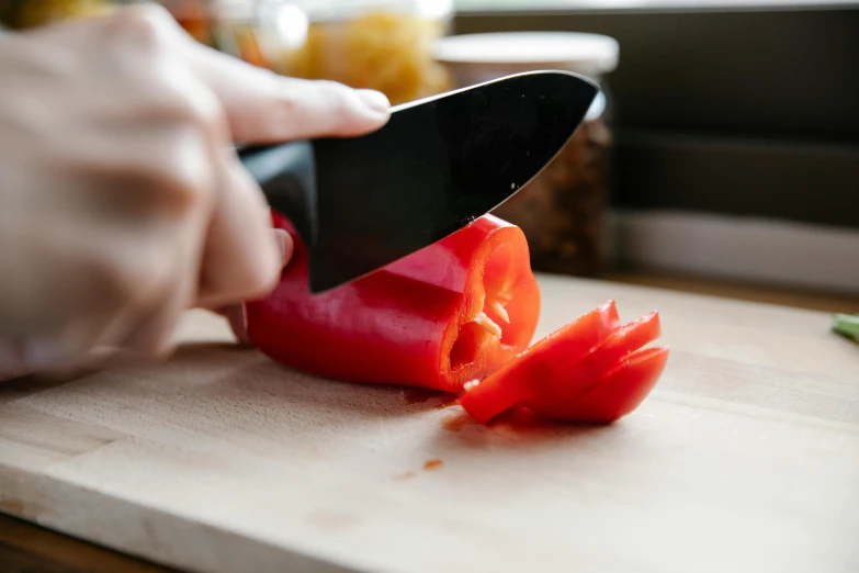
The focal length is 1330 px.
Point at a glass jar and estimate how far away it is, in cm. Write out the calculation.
Position in the image: (575, 168)
Edges: (522, 34), (586, 276)
Size in the image = √((586 - 522)² + (276 - 34)²) = 250 px
True size ≈ 12.9 cm
Distance = focal length × true size / size in the image = 1330 × 12.9 / 250 = 68.6 cm
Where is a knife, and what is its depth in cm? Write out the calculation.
Position in the image: (417, 169)
Edges: (292, 222), (598, 90)
Size in the image = √((598 - 292)² + (222 - 90)²) = 333 px
True size ≈ 12.6 cm
Distance = focal length × true size / size in the image = 1330 × 12.6 / 333 = 50.3 cm
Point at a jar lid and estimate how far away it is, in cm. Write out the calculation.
Position in the image: (531, 49)
Edges: (434, 49), (619, 52)
Size in the image = √((619 - 434)² + (52 - 49)²) = 185 px
True size ≈ 9.3 cm
Distance = focal length × true size / size in the image = 1330 × 9.3 / 185 = 66.9 cm
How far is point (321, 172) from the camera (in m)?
0.485
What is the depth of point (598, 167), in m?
0.696
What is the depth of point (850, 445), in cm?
50.1
